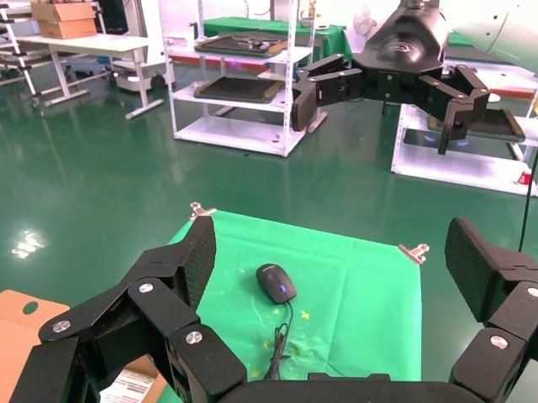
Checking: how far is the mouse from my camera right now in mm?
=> 721 millimetres.
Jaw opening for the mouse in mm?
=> 54 millimetres.
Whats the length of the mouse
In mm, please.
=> 88 millimetres.
